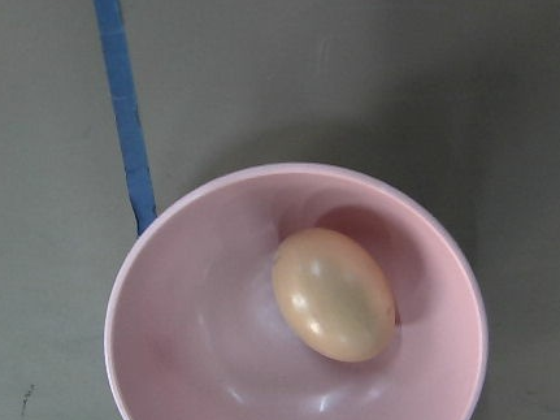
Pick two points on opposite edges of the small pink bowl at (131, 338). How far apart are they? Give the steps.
Physical size ≈ 13.4 cm
Opposite edges: (105, 341), (486, 341)
Size in the image = 486 - 105 = 381 px
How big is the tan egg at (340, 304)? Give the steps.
Physical size ≈ 5.7 cm
Opposite edges: (290, 237), (377, 354)
Size in the image = √((377 - 290)² + (354 - 237)²) = 146 px
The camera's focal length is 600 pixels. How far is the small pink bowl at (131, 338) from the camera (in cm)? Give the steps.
Distance = focal length × physical size / size in the image = 600 × 13.4 / 381 = 21.1 cm
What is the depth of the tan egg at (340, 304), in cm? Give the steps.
Distance = focal length × physical size / size in the image = 600 × 5.7 / 146 = 23.4 cm
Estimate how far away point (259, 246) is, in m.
0.247
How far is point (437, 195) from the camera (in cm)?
25.7
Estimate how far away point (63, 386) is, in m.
0.274
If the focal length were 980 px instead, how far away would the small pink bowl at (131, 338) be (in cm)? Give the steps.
Distance = focal length × physical size / size in the image = 980 × 13.4 / 381 = 34.5 cm
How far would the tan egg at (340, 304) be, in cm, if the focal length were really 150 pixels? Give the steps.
Distance = focal length × physical size / size in the image = 150 × 5.7 / 146 = 5.9 cm
